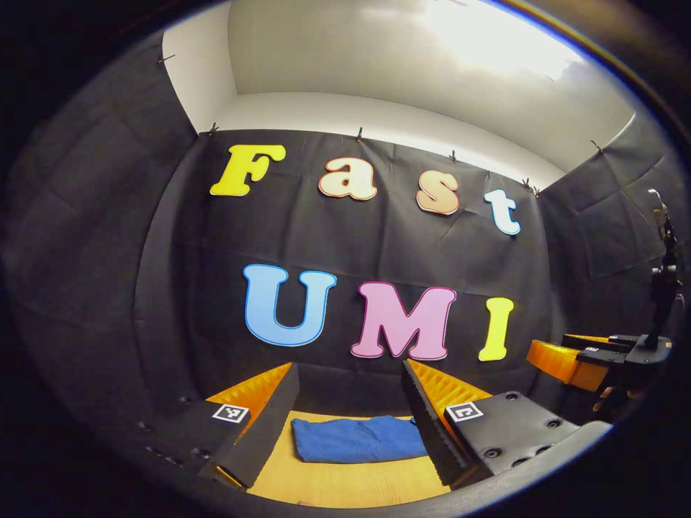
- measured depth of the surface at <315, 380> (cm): 71.1
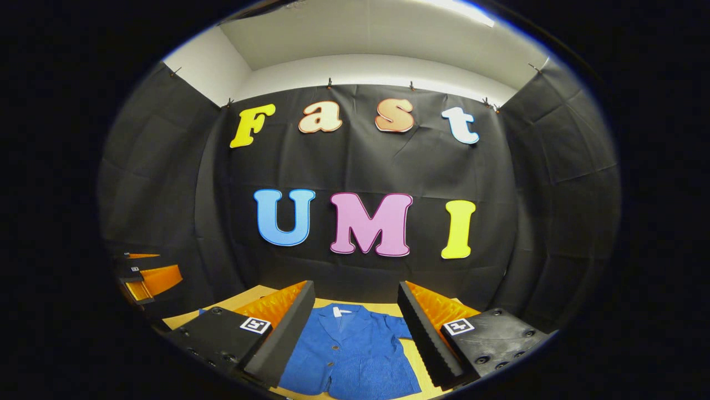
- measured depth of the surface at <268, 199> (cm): 79.2
